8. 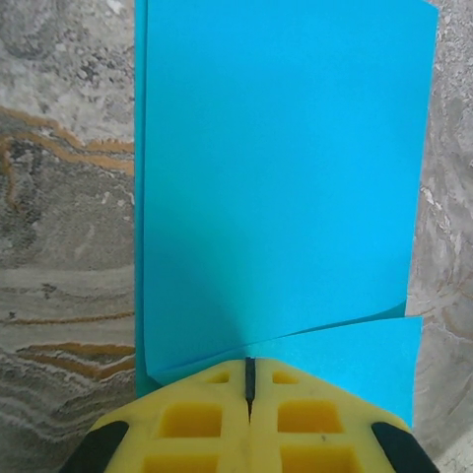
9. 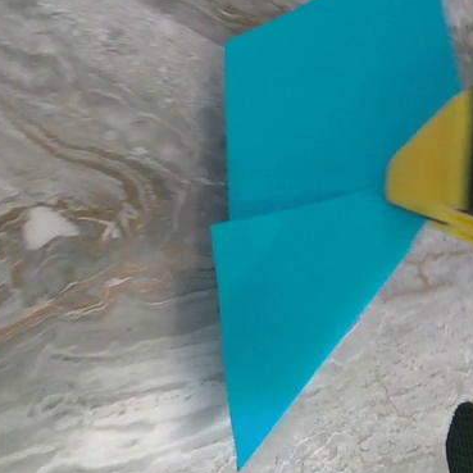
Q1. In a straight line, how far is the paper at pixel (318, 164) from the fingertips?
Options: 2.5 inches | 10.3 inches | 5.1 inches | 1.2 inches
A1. 5.1 inches

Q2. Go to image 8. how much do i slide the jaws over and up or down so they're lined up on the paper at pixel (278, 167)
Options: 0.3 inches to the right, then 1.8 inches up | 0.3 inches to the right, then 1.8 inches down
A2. 0.3 inches to the right, then 1.8 inches up

